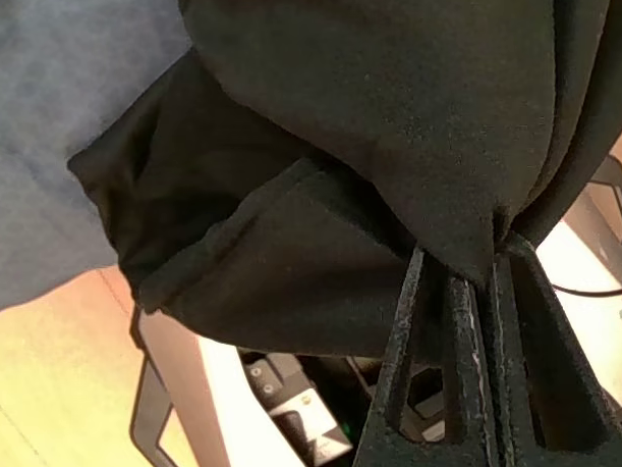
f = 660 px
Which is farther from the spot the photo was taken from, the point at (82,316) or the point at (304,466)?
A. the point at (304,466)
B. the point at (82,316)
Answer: B. the point at (82,316)
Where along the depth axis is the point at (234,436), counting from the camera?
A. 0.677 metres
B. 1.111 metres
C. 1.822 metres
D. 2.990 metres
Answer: A. 0.677 metres
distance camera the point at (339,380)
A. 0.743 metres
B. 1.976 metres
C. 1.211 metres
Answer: A. 0.743 metres
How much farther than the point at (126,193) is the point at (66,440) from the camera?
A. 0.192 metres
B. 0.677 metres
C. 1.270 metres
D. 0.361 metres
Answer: B. 0.677 metres
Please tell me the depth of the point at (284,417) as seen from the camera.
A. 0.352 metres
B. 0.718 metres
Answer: B. 0.718 metres
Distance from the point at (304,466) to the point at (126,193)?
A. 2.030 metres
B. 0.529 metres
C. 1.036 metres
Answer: B. 0.529 metres
